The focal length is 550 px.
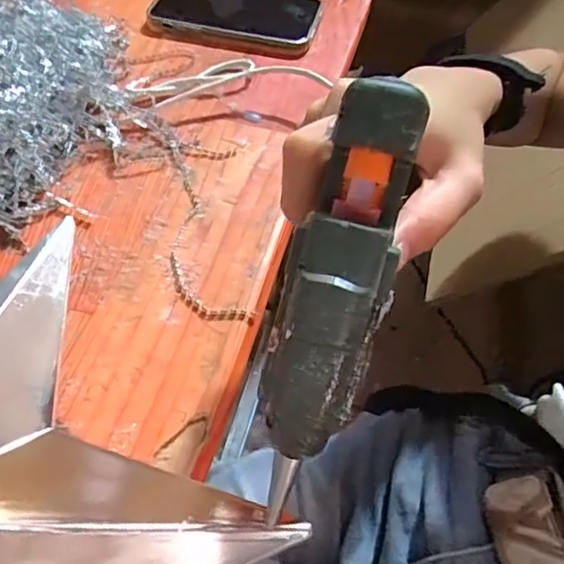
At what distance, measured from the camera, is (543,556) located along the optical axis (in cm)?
34.9

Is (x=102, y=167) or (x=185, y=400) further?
(x=102, y=167)

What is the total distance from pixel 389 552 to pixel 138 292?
0.813 ft

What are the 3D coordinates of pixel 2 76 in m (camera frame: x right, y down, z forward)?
(-0.187, -0.137, 0.332)

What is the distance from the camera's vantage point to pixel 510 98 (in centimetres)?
30.5

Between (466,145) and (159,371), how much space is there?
0.611 feet

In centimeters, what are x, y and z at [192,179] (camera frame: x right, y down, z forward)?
(-6.3, -7.1, 36.8)

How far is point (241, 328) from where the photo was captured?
31.0 cm

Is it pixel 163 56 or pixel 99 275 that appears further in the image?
pixel 163 56

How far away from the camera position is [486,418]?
408 mm

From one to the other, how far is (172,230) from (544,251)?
305mm

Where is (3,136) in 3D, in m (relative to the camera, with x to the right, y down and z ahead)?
(-0.175, -0.091, 0.315)

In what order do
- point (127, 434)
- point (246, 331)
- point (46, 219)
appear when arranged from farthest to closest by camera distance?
point (46, 219)
point (246, 331)
point (127, 434)

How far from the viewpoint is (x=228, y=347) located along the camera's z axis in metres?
0.30

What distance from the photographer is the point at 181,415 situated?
0.925ft

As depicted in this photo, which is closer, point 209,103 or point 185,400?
point 185,400

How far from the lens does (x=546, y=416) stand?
0.42 metres

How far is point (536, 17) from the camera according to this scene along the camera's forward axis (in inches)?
27.22

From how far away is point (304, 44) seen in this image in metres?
0.46

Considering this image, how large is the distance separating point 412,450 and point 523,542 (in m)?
0.09

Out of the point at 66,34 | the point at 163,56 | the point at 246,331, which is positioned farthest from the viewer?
the point at 163,56

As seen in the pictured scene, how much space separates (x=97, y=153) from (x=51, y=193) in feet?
0.17
